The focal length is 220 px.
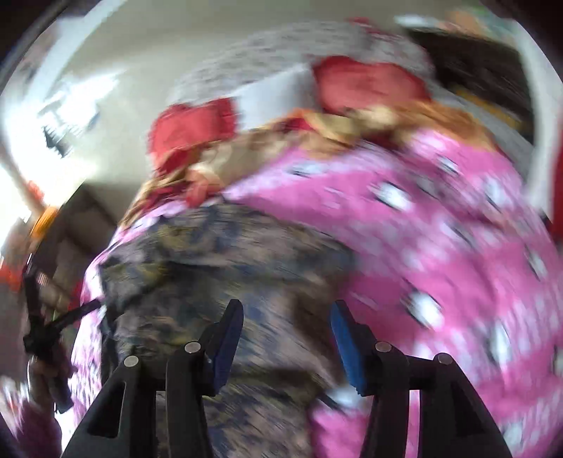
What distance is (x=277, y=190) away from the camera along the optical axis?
273 mm

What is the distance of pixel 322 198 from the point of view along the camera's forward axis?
9.79 inches

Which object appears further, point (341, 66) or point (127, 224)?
point (341, 66)

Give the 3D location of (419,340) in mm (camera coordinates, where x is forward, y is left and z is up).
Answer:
(159, -125, -83)

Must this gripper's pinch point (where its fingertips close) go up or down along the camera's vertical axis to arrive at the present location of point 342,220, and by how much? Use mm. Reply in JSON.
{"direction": "up", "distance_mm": 69}

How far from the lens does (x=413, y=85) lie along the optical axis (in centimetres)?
46.2

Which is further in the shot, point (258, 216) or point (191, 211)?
point (191, 211)

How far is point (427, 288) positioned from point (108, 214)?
7.082 ft

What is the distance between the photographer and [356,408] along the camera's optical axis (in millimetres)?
143

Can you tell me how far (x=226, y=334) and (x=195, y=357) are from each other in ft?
0.06

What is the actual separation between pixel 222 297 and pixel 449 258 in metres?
0.23

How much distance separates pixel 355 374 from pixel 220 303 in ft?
0.56

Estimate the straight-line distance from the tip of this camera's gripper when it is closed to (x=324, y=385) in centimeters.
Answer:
9.1

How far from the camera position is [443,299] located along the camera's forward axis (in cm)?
15.9

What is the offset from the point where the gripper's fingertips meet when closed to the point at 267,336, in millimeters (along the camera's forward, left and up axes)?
(41, 14, -35)

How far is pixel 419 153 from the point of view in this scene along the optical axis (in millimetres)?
325

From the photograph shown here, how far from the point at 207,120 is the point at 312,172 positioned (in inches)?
21.99

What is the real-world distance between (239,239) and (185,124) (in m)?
0.67

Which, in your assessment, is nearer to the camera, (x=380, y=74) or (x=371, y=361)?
(x=371, y=361)

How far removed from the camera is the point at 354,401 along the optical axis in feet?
0.48

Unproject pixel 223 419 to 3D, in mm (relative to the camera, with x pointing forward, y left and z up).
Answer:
(157, 58, -163)

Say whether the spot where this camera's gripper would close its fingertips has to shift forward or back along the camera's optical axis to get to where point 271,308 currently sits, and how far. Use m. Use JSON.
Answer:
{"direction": "forward", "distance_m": 0.043}

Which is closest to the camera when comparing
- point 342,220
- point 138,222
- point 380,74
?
point 342,220

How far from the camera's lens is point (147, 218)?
380mm

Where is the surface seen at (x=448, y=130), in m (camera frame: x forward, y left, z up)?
(0.259, -0.292, 0.211)

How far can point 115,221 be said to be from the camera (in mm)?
1529

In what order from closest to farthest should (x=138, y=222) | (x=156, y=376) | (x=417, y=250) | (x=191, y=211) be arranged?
(x=156, y=376)
(x=417, y=250)
(x=191, y=211)
(x=138, y=222)
